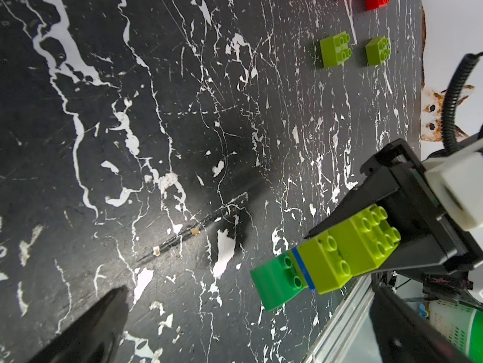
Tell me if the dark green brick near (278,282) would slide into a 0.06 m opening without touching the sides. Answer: yes
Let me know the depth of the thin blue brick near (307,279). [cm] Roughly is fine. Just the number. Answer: 17
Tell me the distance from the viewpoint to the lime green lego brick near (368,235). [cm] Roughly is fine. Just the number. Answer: 17
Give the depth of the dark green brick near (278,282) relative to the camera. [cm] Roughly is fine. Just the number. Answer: 18
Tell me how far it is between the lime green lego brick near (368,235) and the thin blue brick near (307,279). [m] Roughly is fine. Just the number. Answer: 0.05
